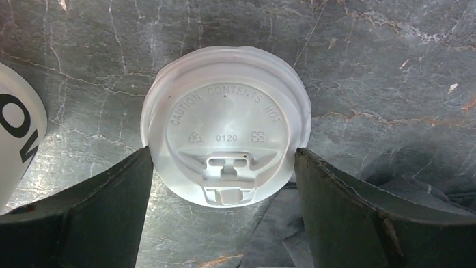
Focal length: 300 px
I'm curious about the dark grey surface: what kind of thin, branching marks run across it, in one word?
Cracks
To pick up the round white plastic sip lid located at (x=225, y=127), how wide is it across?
0.083 m
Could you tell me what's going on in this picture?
Two black gripper fingers are positioned around a white plastic cup lid above a dark, stone-like surface, with part of a white object at the left and dark material at the lower right.
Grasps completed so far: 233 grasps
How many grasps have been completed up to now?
233 grasps
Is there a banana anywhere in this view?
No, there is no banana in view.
